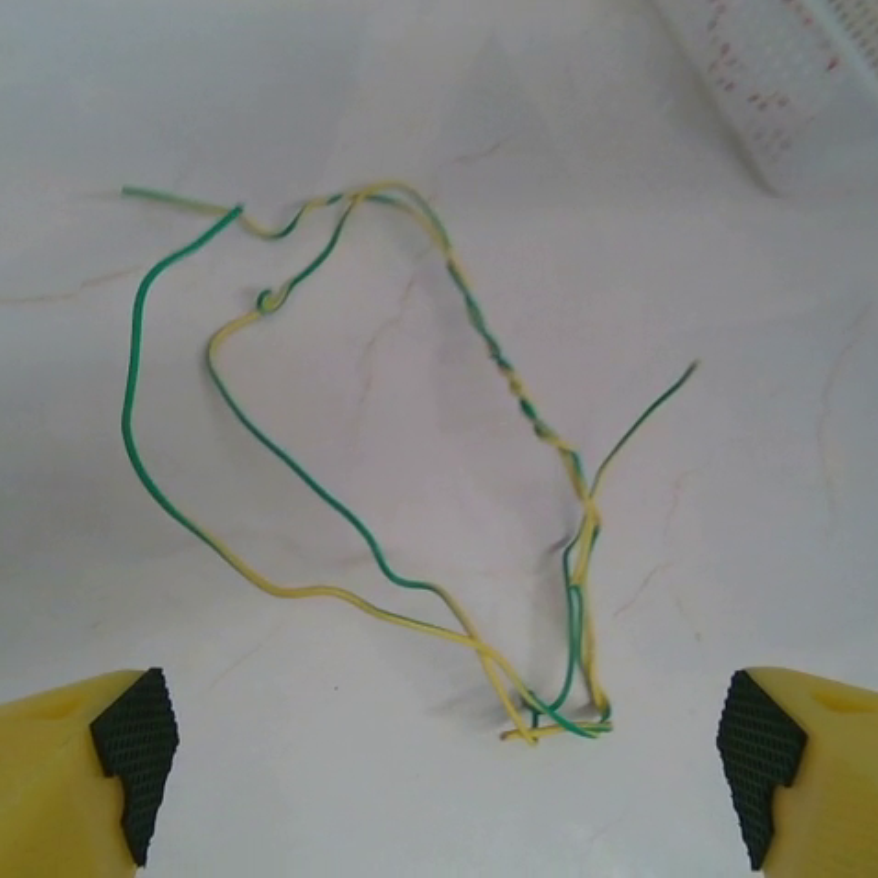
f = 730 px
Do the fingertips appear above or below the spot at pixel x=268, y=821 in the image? above
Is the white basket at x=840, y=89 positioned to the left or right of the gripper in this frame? right
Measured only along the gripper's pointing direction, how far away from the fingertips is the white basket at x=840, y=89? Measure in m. 0.382 metres
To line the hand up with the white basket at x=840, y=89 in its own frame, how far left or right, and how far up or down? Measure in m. right by 0.225 metres, up by 0.074 metres
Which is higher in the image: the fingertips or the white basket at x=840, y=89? the white basket at x=840, y=89
